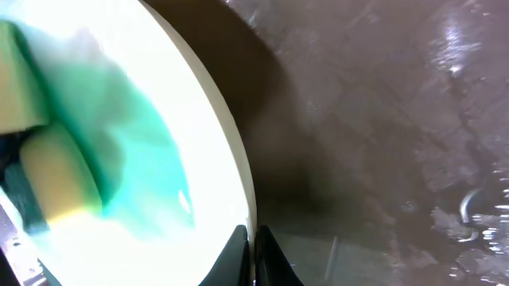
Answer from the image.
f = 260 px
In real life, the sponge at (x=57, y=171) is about 4.7 centimetres long.
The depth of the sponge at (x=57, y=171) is 13.0 centimetres.
